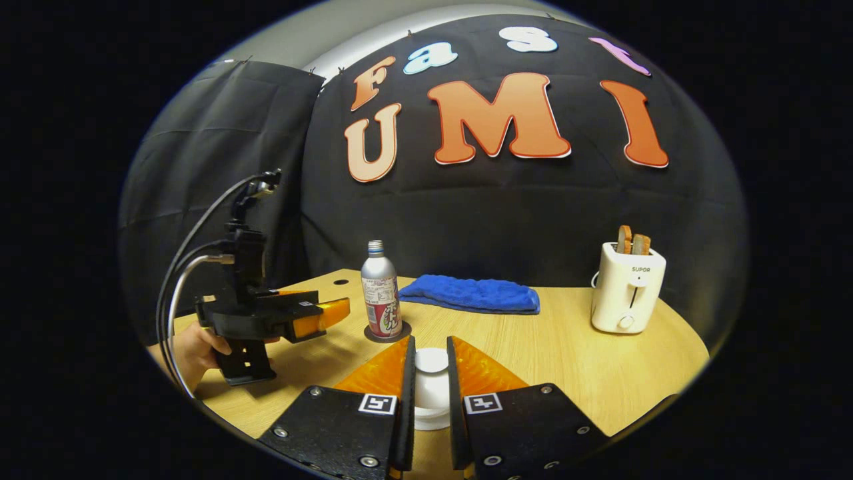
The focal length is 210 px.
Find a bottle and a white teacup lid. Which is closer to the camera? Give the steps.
Bottle: pixel (381, 289), depth: about 34.3 cm
White teacup lid: pixel (432, 401), depth: about 8.4 cm
Comparison: 8.4 < 34.3
Closer: white teacup lid
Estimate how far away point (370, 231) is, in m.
0.825
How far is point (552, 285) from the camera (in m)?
0.547
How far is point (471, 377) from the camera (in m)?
0.090
